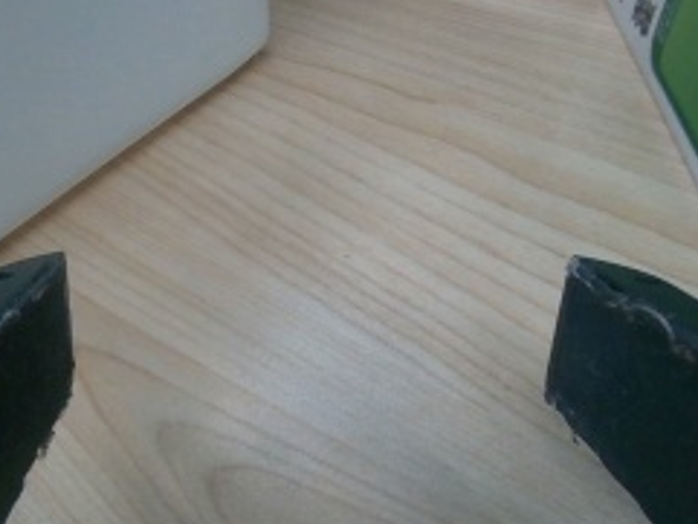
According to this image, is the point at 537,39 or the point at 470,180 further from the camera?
the point at 537,39

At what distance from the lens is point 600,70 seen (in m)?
0.21

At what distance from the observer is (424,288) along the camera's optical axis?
15.4cm

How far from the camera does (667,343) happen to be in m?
0.08

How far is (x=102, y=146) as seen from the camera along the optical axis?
0.17m

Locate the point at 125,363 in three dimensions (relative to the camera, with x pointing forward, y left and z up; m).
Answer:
(0.138, 0.051, -0.023)

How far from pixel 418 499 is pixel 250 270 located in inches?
2.63

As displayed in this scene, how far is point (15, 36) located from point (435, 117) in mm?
121

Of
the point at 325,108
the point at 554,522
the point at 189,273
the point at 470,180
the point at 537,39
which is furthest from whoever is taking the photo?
the point at 537,39

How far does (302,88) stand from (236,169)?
0.145 ft

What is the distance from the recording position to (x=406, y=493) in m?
0.12

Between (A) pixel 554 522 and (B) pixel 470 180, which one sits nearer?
(A) pixel 554 522

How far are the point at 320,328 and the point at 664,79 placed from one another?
0.13 m

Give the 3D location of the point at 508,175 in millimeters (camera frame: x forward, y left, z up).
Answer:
(181, -42, 24)

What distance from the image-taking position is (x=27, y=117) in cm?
14.4

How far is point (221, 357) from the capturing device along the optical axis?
0.14 m

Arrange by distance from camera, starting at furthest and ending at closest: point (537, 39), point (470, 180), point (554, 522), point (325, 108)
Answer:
point (537, 39)
point (325, 108)
point (470, 180)
point (554, 522)

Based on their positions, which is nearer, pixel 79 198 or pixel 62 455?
pixel 62 455

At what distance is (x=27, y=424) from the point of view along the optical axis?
0.08m

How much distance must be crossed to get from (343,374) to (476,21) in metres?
0.15

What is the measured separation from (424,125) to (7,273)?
13.9 cm

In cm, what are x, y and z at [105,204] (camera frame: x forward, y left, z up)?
(17.1, 6.9, 1.7)

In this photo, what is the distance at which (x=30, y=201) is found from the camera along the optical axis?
0.516ft
